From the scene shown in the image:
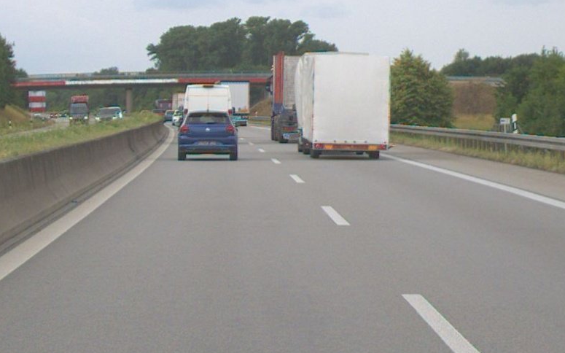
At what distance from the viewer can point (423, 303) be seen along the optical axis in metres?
19.1

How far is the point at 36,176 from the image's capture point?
103ft

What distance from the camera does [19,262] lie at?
23.8 m

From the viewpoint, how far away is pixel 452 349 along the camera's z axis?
1548 centimetres

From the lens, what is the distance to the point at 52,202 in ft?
106
